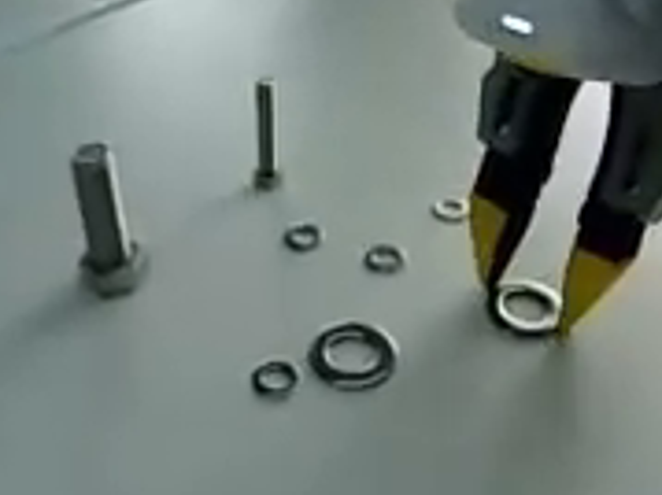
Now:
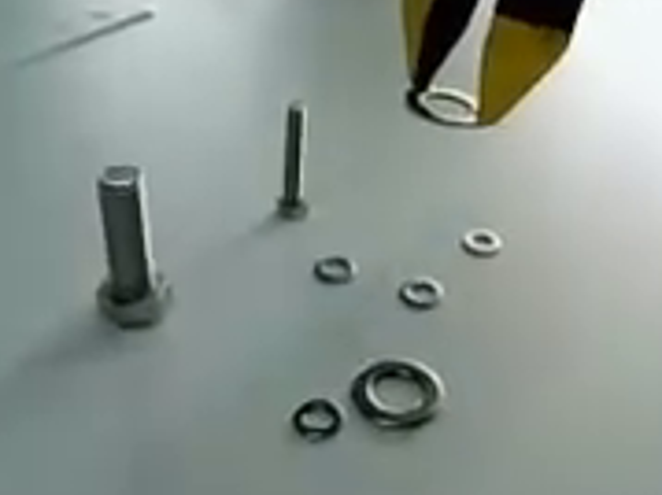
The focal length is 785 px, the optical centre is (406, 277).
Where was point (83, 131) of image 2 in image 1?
[79, 109]
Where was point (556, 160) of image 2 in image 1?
hidden
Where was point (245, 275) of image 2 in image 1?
[219, 243]
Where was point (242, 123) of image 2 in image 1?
[234, 96]
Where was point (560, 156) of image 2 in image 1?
hidden
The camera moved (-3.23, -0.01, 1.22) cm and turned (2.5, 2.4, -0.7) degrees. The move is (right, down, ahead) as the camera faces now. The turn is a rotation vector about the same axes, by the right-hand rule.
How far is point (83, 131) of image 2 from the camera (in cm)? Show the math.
In image 1: (79, 109)
Lens distortion: too large to triangulate
Depth by eye ≈ 46.3 cm
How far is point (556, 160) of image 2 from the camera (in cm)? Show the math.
In image 1: hidden, so can't triangulate
Depth by eye ≈ 48.9 cm
